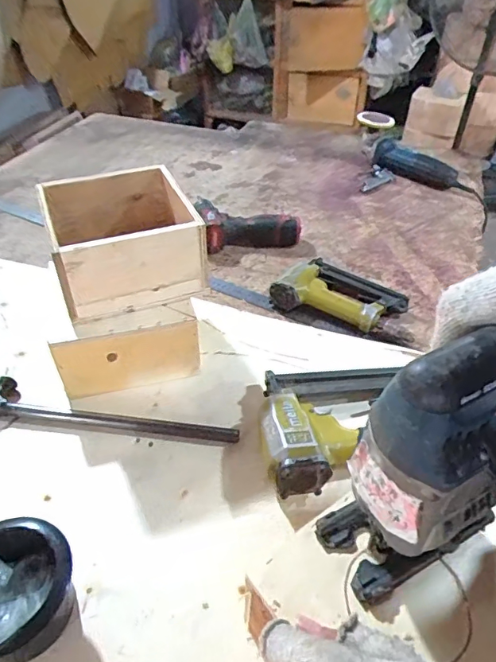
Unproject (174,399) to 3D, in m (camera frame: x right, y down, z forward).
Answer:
(-0.090, 0.083, 0.589)

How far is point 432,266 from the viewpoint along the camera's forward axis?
0.86m

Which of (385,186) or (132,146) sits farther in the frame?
(132,146)

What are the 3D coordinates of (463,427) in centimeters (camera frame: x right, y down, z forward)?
(10.9, 4.9, 24.3)

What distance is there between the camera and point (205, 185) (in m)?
1.08

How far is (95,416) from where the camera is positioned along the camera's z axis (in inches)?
21.84

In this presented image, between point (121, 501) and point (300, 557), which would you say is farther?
point (121, 501)

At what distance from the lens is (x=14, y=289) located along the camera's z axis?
0.74 meters

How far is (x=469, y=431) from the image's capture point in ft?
0.81

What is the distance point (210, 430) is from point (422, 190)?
791mm

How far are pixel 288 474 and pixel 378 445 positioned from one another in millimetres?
195

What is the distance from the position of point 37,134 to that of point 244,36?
126.5 centimetres

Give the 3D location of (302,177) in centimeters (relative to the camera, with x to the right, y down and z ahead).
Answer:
(12.5, -35.1, 110.8)

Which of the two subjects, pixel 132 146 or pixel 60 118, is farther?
pixel 60 118

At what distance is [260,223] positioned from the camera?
0.87 meters

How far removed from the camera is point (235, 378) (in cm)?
61.5

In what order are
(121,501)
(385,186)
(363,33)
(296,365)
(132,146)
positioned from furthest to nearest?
(363,33), (132,146), (385,186), (296,365), (121,501)

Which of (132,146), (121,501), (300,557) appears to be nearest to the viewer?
(300,557)

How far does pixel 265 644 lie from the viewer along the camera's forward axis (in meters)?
0.31

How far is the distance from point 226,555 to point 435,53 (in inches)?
102.21

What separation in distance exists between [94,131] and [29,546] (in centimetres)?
115.1

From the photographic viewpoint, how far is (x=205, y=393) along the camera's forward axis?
1.957ft

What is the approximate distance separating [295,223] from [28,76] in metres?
1.86
